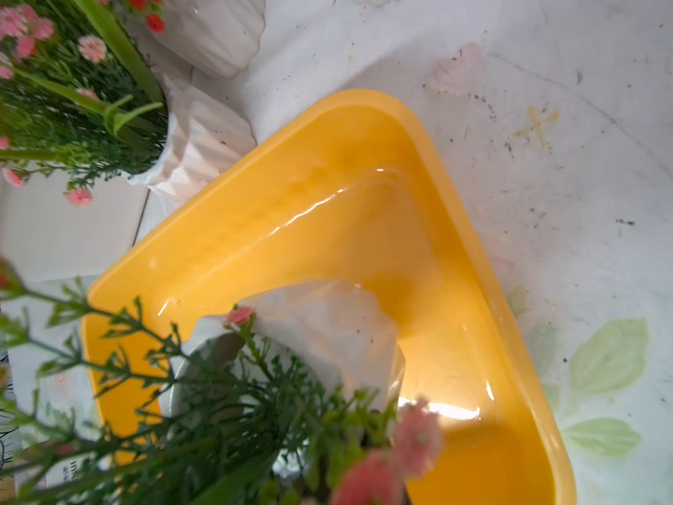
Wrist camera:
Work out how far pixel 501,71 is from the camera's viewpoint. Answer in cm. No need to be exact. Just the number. 19
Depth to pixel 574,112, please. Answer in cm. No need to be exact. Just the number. 17
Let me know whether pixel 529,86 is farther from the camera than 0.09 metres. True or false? True.
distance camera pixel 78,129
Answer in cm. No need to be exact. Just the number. 18
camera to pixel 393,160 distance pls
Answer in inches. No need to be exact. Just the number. 8
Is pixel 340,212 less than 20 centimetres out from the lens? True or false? False.
